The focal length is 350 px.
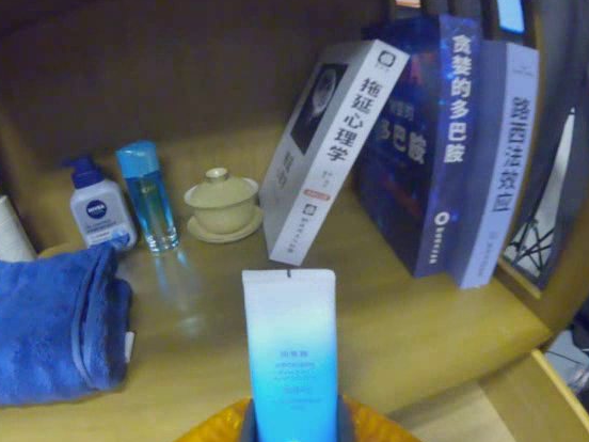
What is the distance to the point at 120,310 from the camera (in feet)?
0.842

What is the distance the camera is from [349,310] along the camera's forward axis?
279mm

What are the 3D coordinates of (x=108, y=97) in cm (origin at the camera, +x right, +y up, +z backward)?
(-21.5, 17.5, -34.6)

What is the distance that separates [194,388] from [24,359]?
0.434 feet

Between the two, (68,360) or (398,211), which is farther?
(398,211)

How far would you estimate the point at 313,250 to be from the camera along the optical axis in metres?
0.364

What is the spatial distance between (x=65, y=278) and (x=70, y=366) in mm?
95

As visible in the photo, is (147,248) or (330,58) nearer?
(330,58)

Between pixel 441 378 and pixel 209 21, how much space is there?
1.515 ft

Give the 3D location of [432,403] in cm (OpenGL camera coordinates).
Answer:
(14.3, -20.8, -29.0)

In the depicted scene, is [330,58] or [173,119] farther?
[173,119]

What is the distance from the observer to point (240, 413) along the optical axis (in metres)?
0.119

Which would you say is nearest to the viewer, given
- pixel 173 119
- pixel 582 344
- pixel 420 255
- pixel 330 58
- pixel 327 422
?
pixel 327 422

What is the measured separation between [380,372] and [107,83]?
17.06 inches

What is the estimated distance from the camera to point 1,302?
0.216 metres

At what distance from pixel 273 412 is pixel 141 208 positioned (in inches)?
11.65

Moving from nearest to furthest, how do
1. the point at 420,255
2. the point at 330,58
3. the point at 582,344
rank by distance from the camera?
the point at 420,255
the point at 330,58
the point at 582,344

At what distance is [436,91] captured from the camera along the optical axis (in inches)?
9.00

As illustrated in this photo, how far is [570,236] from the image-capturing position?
0.211 metres

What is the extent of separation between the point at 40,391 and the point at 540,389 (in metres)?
0.407

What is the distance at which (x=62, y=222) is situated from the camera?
15.79 inches

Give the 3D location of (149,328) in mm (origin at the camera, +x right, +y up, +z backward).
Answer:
(-126, -102, -269)

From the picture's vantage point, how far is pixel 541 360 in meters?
0.222
